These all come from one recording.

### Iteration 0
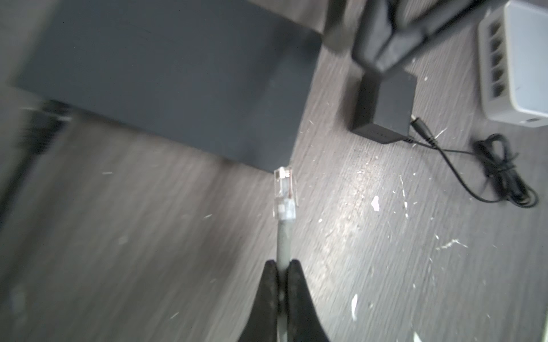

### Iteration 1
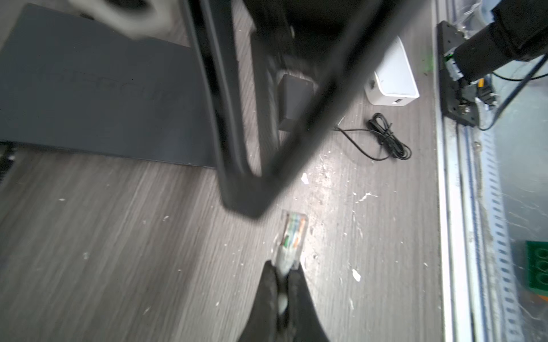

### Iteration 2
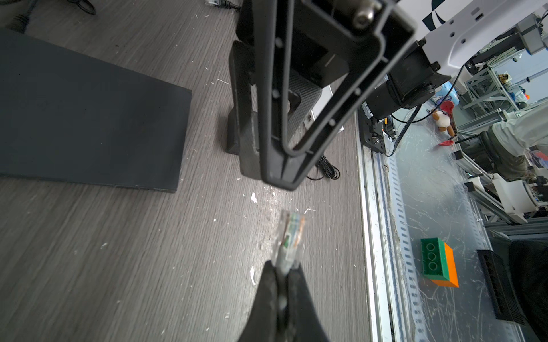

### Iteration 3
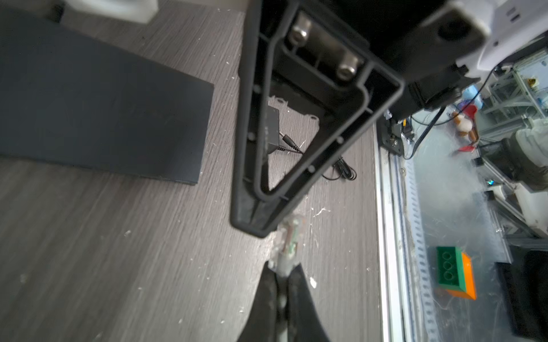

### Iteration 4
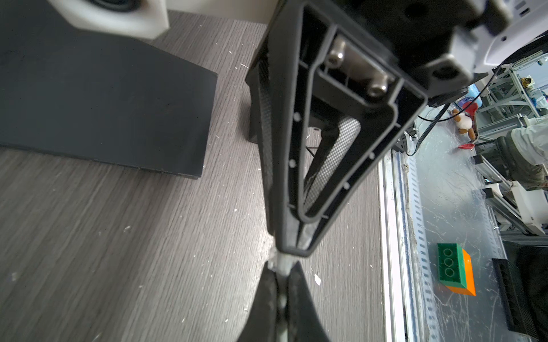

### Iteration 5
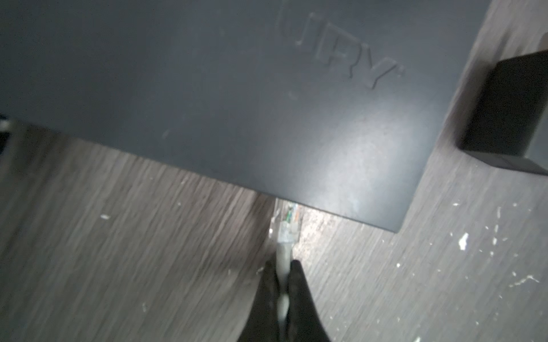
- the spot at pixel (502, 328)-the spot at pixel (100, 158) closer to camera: The spot at pixel (100, 158).
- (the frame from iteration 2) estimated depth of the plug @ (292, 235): 0.082 m.
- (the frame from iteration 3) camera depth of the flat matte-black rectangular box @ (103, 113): 0.146 m.
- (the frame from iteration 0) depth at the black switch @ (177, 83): 0.117 m.
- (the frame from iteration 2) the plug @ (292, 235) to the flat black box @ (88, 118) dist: 0.178 m.
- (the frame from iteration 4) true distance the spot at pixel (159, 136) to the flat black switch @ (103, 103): 0.039 m.
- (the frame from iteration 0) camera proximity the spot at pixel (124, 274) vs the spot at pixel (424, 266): The spot at pixel (124, 274).
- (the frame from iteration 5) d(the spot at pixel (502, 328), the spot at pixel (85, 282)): 0.276 m.
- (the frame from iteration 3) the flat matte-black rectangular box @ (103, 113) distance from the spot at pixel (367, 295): 0.339 m.
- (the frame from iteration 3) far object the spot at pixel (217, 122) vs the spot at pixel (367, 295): The spot at pixel (367, 295).
